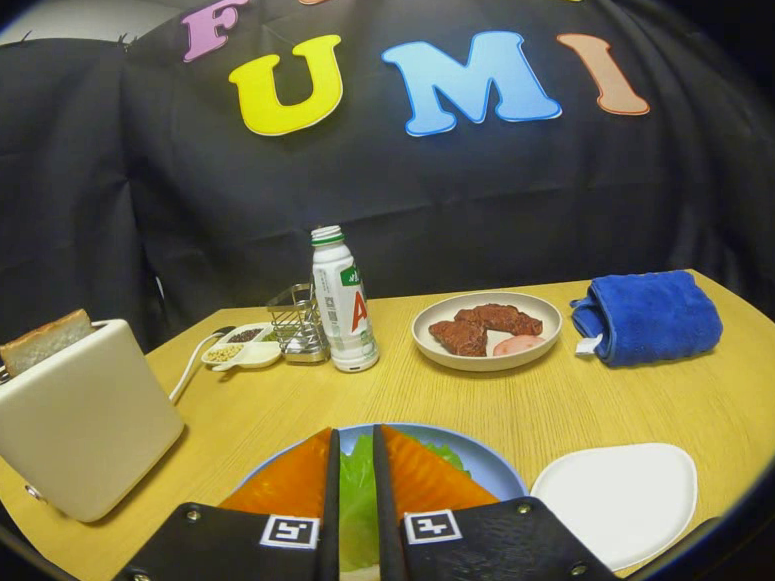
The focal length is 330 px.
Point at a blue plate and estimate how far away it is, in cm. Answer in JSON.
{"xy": [490, 473], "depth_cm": 17.9}
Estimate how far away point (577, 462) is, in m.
0.175
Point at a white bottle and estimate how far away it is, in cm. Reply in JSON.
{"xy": [342, 303], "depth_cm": 38.7}
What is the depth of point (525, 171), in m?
0.570
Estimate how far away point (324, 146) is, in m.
0.689
